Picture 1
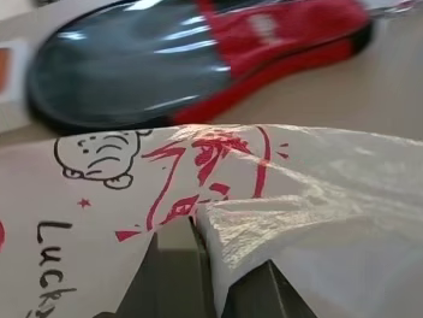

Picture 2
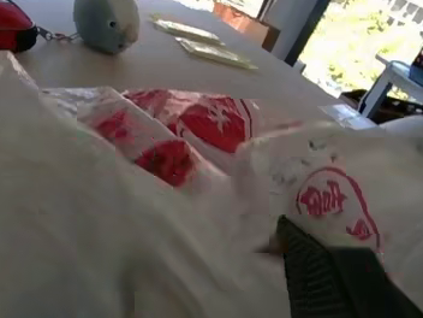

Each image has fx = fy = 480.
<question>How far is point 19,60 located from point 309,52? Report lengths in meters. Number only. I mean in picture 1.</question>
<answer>0.231</answer>
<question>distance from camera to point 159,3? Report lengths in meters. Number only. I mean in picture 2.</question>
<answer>0.798</answer>
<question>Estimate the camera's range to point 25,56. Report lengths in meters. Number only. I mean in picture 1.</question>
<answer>0.398</answer>
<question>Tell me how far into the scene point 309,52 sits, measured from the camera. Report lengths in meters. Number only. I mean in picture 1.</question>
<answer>0.377</answer>
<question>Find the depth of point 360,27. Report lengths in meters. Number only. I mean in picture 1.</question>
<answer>0.384</answer>
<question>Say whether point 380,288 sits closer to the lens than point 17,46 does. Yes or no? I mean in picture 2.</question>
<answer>Yes.</answer>
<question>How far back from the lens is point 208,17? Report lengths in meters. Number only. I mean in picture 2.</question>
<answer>0.858</answer>
